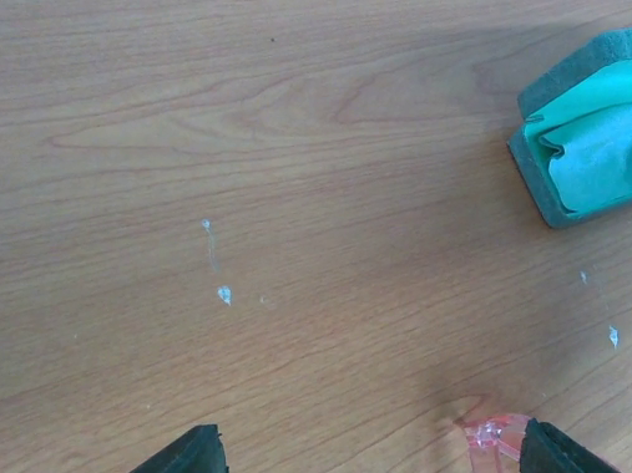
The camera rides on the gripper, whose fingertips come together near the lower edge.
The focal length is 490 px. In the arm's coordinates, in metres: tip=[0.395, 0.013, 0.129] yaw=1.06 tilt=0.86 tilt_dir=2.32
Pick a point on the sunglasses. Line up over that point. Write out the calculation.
Sunglasses: at (493, 438)
Where the gripper would land: (275, 462)
Error right in the picture ≈ 0.105 m
Error up in the picture ≈ 0.011 m
Picture right, in the arm's axes = (cos(yaw), sin(yaw)) = (cos(1.06), sin(1.06)) = (0.489, 0.872)
Picture up, in the arm's axes = (-sin(yaw), cos(yaw)) = (-0.872, 0.489)
Move = error right × picture right + error up × picture up = 0.105 × (0.489, 0.872) + 0.011 × (-0.872, 0.489) = (0.042, 0.097) m
Goal = tip + move = (0.395, 0.013) + (0.042, 0.097) = (0.437, 0.110) m
Distance to move = √(0.042² + 0.097²) = 0.106 m
Already lined up (within 0.02 m)? 0.106 ≥ 0.02, so no
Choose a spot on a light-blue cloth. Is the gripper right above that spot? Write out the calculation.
Light-blue cloth: at (626, 157)
Where the gripper would land: (275, 462)
Error right in the picture ≈ 0.227 m
Error up in the picture ≈ 0.197 m
Picture right, in the arm's axes = (cos(yaw), sin(yaw)) = (cos(1.06), sin(1.06)) = (0.489, 0.872)
Picture up, in the arm's axes = (-sin(yaw), cos(yaw)) = (-0.872, 0.489)
Move = error right × picture right + error up × picture up = 0.227 × (0.489, 0.872) + 0.197 × (-0.872, 0.489) = (-0.061, 0.294) m
Goal = tip + move = (0.395, 0.013) + (-0.061, 0.294) = (0.334, 0.307) m
Distance to move = √((-0.061)² + 0.294²) = 0.300 m
Lined up (within 0.02 m)? 0.300 ≥ 0.02, so no
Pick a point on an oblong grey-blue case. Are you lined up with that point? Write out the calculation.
Oblong grey-blue case: at (618, 127)
Where the gripper would land: (275, 462)
Error right in the picture ≈ 0.209 m
Error up in the picture ≈ 0.206 m
Picture right, in the arm's axes = (cos(yaw), sin(yaw)) = (cos(1.06), sin(1.06)) = (0.489, 0.872)
Picture up, in the arm's axes = (-sin(yaw), cos(yaw)) = (-0.872, 0.489)
Move = error right × picture right + error up × picture up = 0.209 × (0.489, 0.872) + 0.206 × (-0.872, 0.489) = (-0.077, 0.283) m
Goal = tip + move = (0.395, 0.013) + (-0.077, 0.283) = (0.318, 0.296) m
Distance to move = √((-0.077)² + 0.283²) = 0.293 m
Lined up (within 0.02 m)? 0.293 ≥ 0.02, so no
